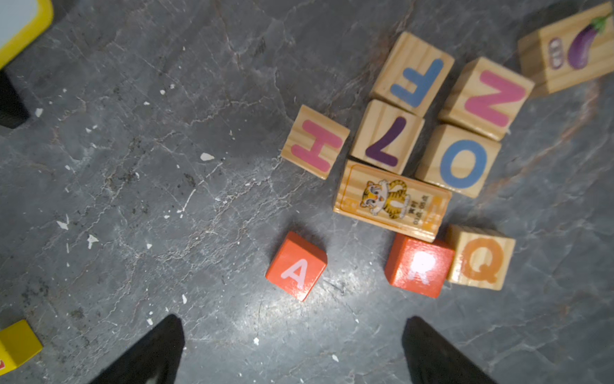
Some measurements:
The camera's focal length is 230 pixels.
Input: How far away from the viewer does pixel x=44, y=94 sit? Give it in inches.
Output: about 5.9 in
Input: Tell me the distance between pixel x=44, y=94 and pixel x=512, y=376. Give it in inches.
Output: about 14.4 in
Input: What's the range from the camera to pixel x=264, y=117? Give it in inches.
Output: about 5.7 in
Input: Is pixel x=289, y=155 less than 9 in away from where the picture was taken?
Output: yep
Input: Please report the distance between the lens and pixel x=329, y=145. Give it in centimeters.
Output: about 13.2 cm
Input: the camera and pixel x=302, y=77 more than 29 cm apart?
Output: nope
